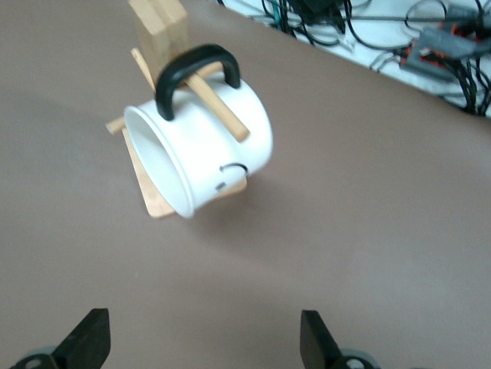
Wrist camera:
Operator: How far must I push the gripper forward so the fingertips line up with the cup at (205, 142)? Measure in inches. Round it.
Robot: 3 inches.
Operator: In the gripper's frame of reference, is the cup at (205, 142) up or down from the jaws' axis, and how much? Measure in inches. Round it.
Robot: Up by 4 inches.
